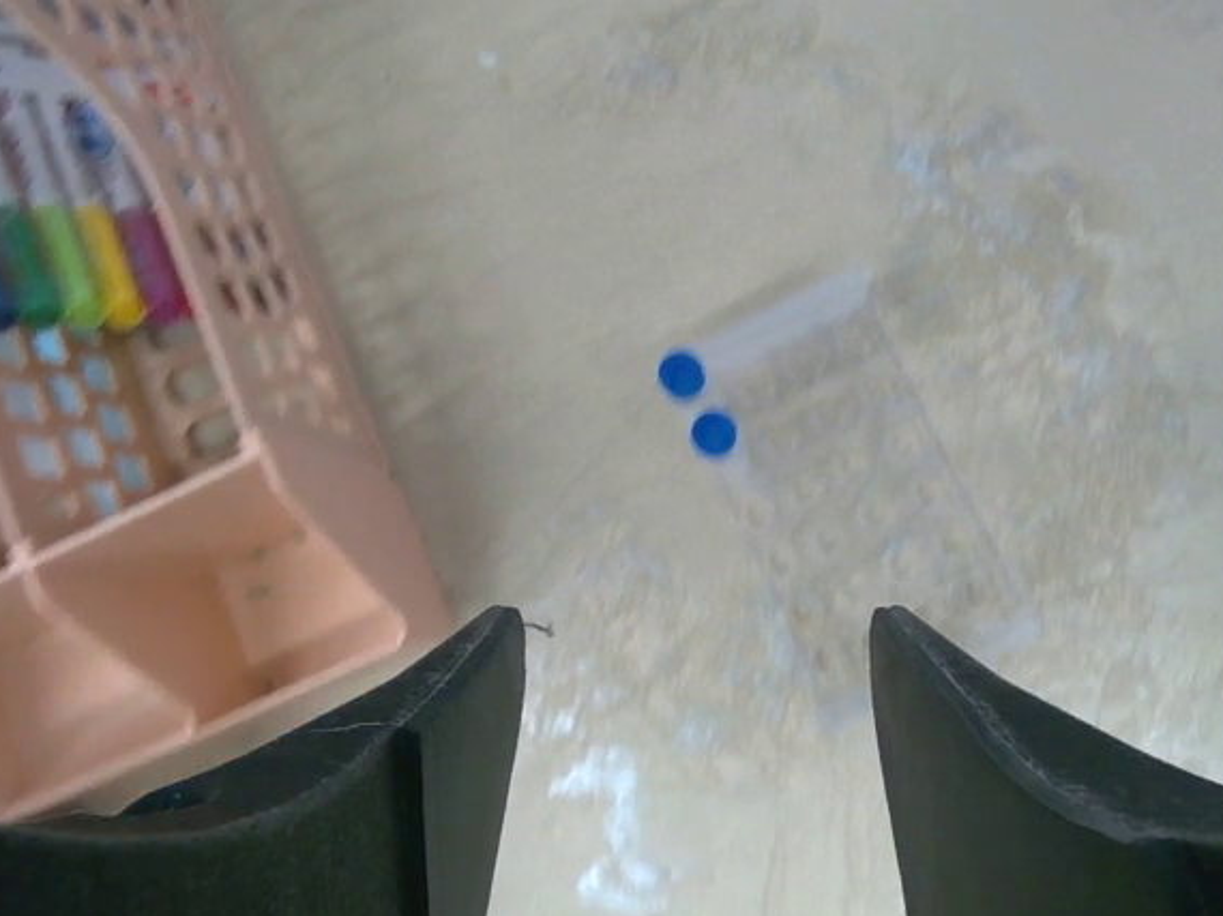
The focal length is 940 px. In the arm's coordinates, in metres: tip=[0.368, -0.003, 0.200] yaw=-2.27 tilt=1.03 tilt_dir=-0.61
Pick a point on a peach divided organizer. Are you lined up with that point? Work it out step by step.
Peach divided organizer: at (104, 548)
Going straight down, the gripper lands at: (777, 637)
Offset right in the image ≈ -0.196 m
Offset up in the image ≈ 0.027 m
Image right, in the arm's axes = (cos(yaw), sin(yaw)) = (cos(-2.27), sin(-2.27)) = (-0.644, -0.765)
Image up, in the arm's axes = (-sin(yaw), cos(yaw)) = (0.765, -0.644)
Move = offset right × image right + offset up × image up = -0.196 × (-0.644, -0.765) + 0.027 × (0.765, -0.644) = (0.147, 0.133) m
Target = tip + move = (0.368, -0.003) + (0.147, 0.133) = (0.515, 0.130) m
Distance to move = √(0.147² + 0.133²) = 0.198 m
Lined up (within 0.02 m)? 0.198 ≥ 0.02, so no
